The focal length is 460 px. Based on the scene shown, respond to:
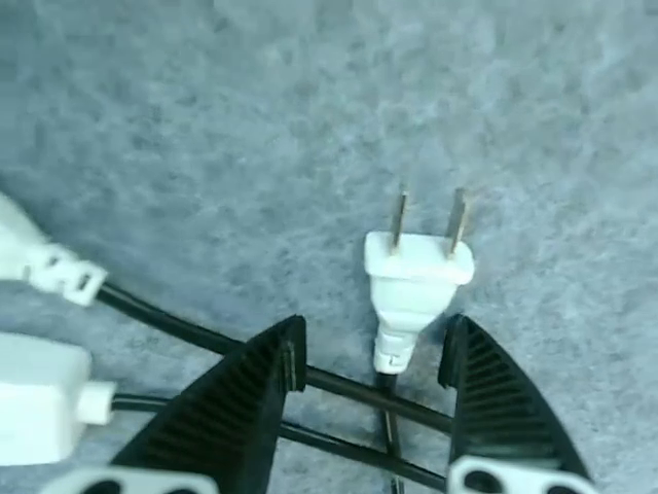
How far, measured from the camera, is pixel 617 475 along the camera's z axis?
160 millimetres

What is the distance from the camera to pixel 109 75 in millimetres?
94

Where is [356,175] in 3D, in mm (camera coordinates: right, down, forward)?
(4, -16, 105)

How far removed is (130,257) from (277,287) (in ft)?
0.120

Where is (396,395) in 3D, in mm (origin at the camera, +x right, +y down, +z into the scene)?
(16, 43, 134)

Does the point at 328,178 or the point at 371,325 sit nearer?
the point at 328,178

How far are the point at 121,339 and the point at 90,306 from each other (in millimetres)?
13

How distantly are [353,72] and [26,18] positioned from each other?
6.4 centimetres

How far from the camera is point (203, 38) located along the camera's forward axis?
92 mm

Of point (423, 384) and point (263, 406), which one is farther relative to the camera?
point (423, 384)

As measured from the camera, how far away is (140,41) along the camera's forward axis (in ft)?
0.301

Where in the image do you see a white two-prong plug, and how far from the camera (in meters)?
[416,274], 0.106 meters

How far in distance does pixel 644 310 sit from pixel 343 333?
0.266 ft

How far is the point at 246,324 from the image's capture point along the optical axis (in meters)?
0.126

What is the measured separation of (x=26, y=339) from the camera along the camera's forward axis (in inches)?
4.84

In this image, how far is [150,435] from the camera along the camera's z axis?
8.5 centimetres

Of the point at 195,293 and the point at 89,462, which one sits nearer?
the point at 195,293

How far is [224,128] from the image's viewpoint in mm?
100
